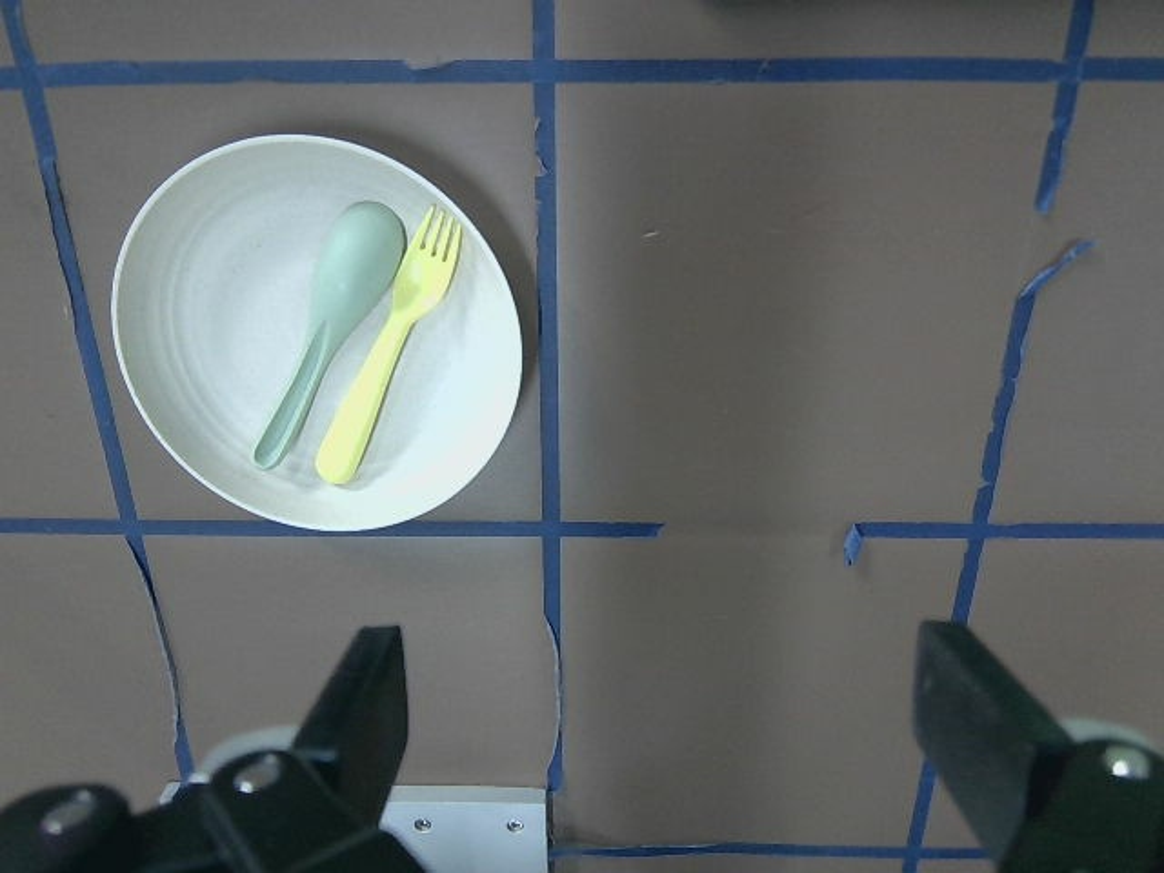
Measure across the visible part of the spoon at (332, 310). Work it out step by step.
Actual size ≈ 14.9 cm
Edges: (256, 463), (385, 206)
Size in the image = √((385 − 256)² + (463 − 206)²) = 288 px
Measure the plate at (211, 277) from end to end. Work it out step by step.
Actual size ≈ 19.4 cm
Edges: (113, 332), (519, 332)
Size in the image = 519 − 113 = 406 px
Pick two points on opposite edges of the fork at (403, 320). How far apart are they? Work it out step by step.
Actual size ≈ 15.3 cm
Edges: (333, 482), (450, 215)
Size in the image = √((450 − 333)² + (482 − 215)²) = 292 px
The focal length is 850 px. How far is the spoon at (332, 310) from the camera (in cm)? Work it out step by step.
Depth = focal length × actual size ÷ size in the image = 850 × 14.9 ÷ 288 = 44.0 cm
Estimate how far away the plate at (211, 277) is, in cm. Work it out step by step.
Depth = focal length × actual size ÷ size in the image = 850 × 19.4 ÷ 406 = 40.6 cm
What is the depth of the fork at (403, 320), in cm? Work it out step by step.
Depth = focal length × actual size ÷ size in the image = 850 × 15.3 ÷ 292 = 44.5 cm
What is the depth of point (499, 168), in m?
0.403
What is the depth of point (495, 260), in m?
0.399
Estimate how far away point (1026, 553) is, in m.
0.478
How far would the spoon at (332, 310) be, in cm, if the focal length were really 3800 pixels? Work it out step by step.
Depth = focal length × actual size ÷ size in the image = 3800 × 14.9 ÷ 288 = 196.6 cm
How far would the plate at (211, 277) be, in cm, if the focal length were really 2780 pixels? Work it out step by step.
Depth = focal length × actual size ÷ size in the image = 2780 × 19.4 ÷ 406 = 132.8 cm
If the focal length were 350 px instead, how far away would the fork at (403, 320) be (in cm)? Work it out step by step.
Depth = focal length × actual size ÷ size in the image = 350 × 15.3 ÷ 292 = 18.3 cm
